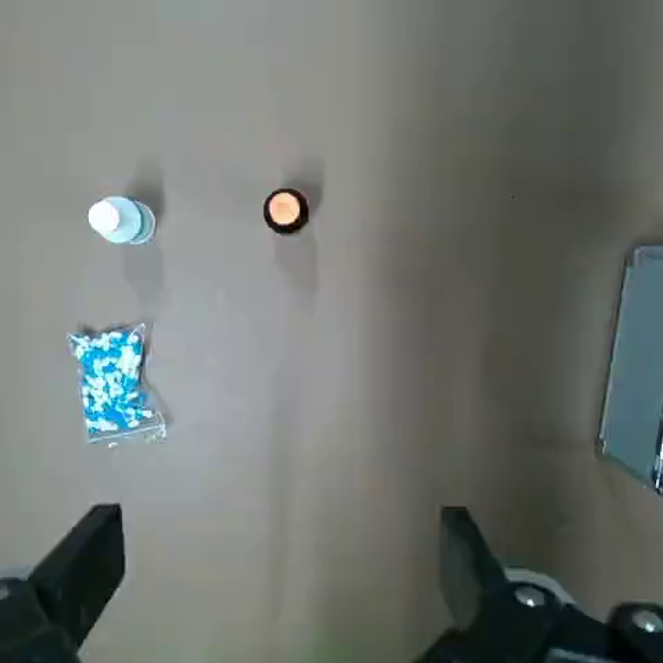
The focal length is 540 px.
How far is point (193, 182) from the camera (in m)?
0.597
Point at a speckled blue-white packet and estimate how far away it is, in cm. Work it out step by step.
Position in the image: (121, 409)
Opposite edges: (108, 330), (127, 437)
Size in the image = sqrt((127 - 108)^2 + (437 - 330)^2) = 109 px
Physical size ≈ 12.9 cm
Distance = focal length * physical size / size in the image = 540 * 12.9 / 109 = 63.9 cm
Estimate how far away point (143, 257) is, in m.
0.609
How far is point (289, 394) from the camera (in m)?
0.636
